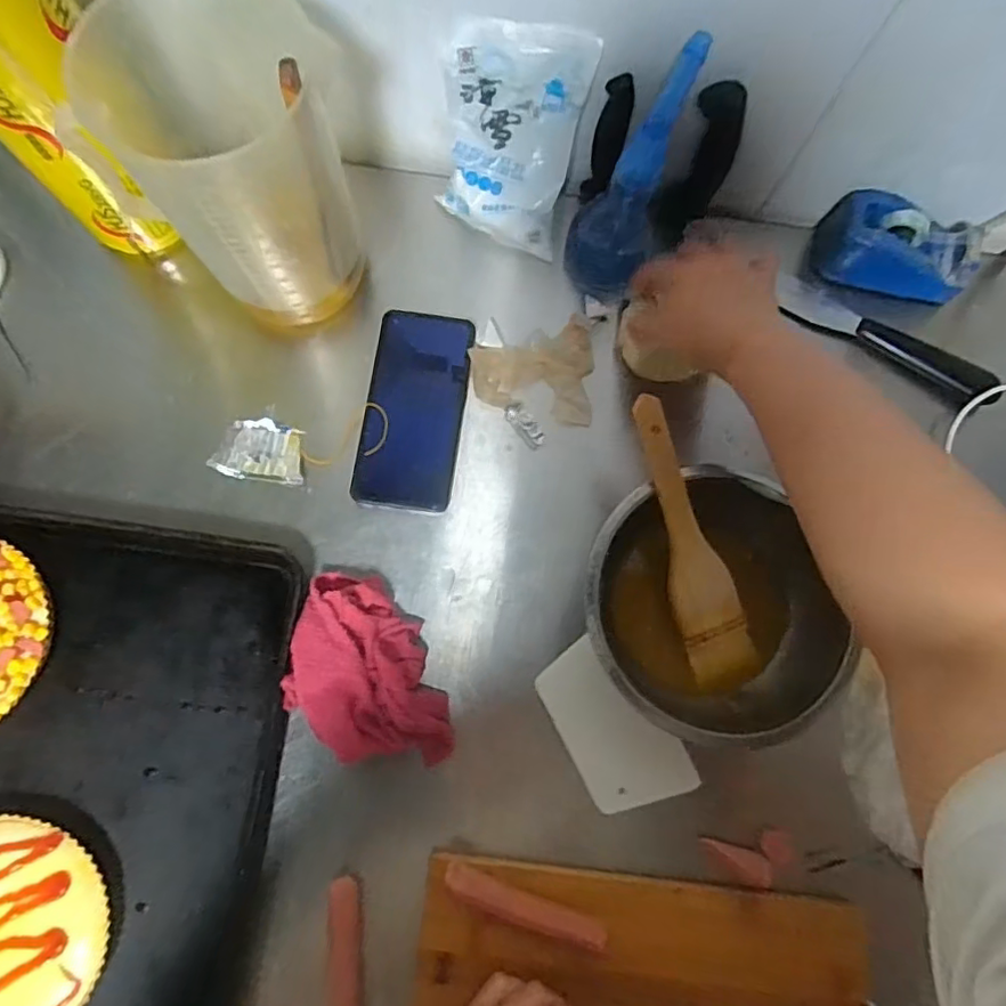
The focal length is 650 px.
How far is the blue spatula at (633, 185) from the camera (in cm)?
48.5
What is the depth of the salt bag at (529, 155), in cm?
48.6
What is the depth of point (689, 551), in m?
0.445
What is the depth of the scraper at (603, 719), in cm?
47.2
